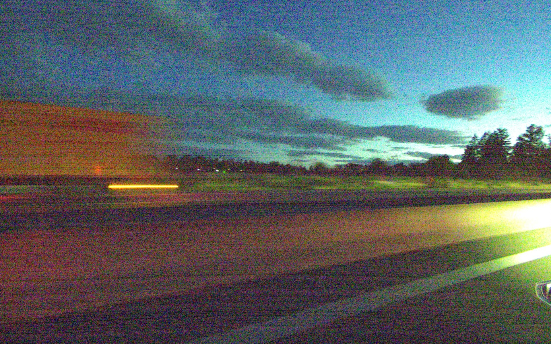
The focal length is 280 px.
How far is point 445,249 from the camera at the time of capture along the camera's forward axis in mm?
5677

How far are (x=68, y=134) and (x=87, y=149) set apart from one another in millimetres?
882

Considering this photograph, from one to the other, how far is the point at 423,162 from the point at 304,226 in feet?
188

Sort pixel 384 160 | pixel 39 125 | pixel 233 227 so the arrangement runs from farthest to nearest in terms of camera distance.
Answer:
pixel 384 160 → pixel 39 125 → pixel 233 227

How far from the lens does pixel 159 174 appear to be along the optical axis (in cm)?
1410

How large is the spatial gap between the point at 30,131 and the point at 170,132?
5.41 meters

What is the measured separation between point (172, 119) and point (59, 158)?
500cm

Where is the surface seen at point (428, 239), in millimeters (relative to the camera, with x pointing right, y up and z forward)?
(3130, -1308, 5873)

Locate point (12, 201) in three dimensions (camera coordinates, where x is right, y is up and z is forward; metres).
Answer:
(-11.58, -1.18, 12.35)

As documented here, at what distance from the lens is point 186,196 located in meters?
16.9

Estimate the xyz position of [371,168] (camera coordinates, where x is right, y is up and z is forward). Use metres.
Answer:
(15.89, 0.88, 48.02)

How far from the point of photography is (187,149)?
578 inches

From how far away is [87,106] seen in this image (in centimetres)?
1240

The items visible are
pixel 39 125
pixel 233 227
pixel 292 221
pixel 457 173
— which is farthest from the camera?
pixel 457 173

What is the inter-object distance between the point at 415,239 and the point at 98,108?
13.4 metres

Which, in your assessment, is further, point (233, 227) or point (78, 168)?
point (78, 168)

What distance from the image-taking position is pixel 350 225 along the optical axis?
16.4 ft

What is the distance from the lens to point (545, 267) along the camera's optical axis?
15.6 ft

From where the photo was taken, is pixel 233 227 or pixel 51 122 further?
pixel 51 122

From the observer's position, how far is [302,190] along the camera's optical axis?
2392 cm

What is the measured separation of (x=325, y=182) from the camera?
102 ft

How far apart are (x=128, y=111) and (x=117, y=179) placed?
3.20 metres

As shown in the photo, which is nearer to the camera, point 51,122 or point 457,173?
point 51,122
